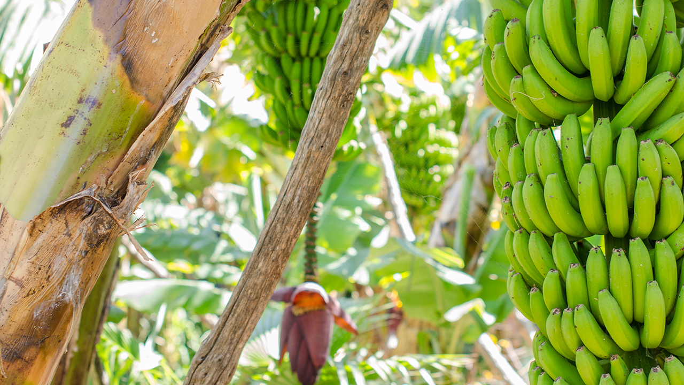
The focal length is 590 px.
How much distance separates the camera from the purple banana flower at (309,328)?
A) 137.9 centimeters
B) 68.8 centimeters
A) 137.9 centimeters
